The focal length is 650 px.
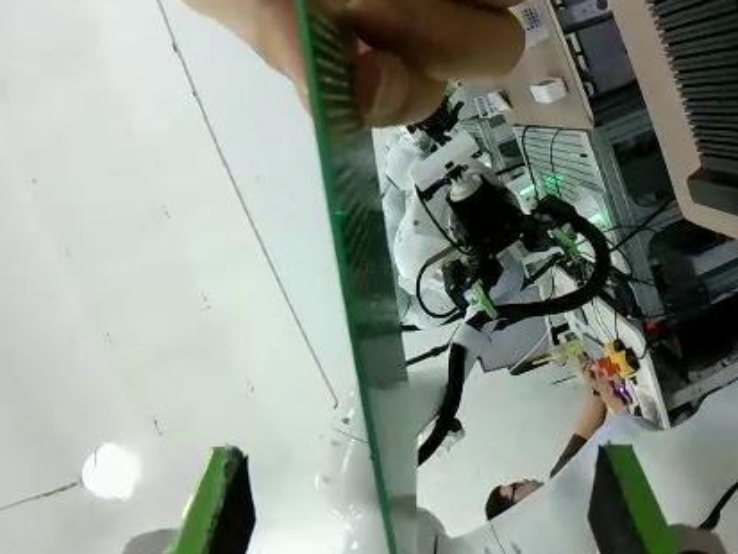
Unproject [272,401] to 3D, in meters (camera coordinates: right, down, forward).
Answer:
(-0.848, 1.083, 5.520)

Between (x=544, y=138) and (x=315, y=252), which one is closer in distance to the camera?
(x=544, y=138)

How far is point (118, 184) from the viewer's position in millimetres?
5111

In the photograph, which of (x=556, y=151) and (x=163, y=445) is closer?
(x=556, y=151)

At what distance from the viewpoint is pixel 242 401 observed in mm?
5477

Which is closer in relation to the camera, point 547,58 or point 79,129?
point 547,58

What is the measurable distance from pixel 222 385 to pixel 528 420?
102.97 inches

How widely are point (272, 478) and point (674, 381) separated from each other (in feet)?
13.932

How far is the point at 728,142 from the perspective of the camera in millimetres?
564

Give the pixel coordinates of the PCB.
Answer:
[363, 281]

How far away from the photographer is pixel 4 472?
16.241ft

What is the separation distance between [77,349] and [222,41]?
288.6 cm

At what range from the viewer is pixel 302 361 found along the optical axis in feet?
18.269

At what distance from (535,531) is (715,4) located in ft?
1.926

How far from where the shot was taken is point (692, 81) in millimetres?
585

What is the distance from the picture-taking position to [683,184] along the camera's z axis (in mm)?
763

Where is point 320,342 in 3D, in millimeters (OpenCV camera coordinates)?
(-426, 573, 5640)

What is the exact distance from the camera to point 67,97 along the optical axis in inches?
194.31
